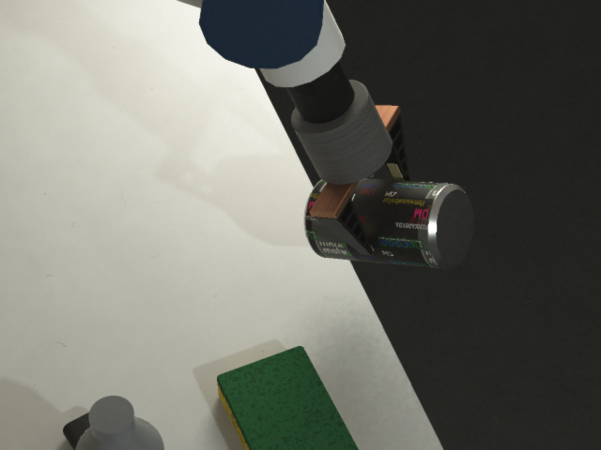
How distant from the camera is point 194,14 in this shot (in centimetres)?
146.4

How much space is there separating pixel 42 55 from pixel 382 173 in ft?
3.95

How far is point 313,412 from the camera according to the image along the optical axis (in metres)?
1.12

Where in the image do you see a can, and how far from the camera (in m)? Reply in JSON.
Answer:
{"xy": [401, 224], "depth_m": 1.112}

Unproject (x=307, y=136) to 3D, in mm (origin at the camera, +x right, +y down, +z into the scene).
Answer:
(5, -65, 1069)

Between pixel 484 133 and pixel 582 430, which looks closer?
pixel 582 430

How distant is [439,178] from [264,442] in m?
1.49

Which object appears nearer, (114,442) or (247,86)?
(114,442)

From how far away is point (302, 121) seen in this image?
42.56 inches

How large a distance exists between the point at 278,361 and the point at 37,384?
19.6 cm

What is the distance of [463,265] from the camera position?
2.42 metres

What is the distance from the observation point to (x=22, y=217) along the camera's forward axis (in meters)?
1.29

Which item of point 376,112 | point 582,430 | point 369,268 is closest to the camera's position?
point 376,112

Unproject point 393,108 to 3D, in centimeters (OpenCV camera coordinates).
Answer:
(7.2, -9.1, 113.8)

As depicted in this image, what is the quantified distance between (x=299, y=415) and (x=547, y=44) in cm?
178.4

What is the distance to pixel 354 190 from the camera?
1149 millimetres

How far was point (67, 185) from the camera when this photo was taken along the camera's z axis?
1.32 metres

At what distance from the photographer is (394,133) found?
1.15 meters
